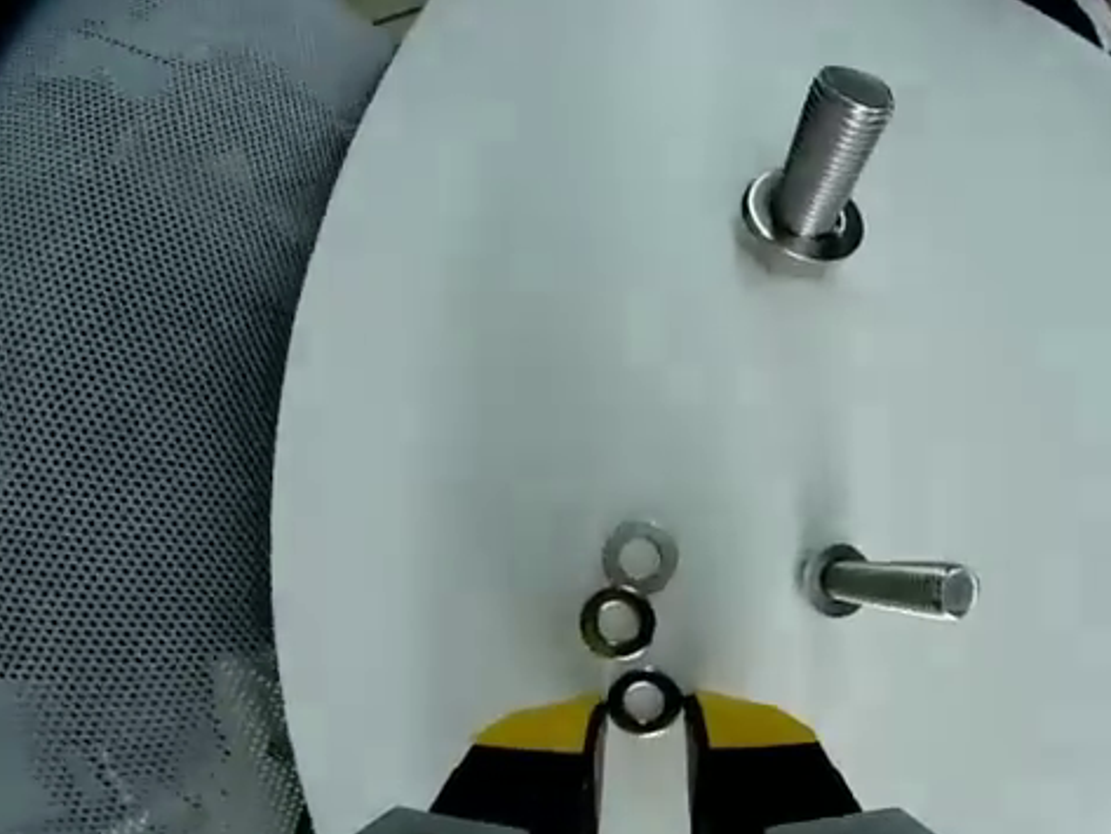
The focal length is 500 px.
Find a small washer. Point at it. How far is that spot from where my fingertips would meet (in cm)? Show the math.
Where the fingertips would meet: pixel (670, 686), depth ≈ 12.8 cm
Small washer: pixel (633, 532), depth ≈ 12.8 cm
Forward = object depth − fingertip depth = 12.8 − 12.8 = 0.0 cm
Right of the fingertips ≈ -1.0 cm
Down from the fingertips ≈ -4.3 cm
Distance = √(forward² + right² + down²) = √(0.0² + (-1.0)² + (-4.3)²) = 4.4 cm
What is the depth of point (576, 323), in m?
0.137
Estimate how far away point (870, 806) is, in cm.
11.4
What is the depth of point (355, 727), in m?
0.122
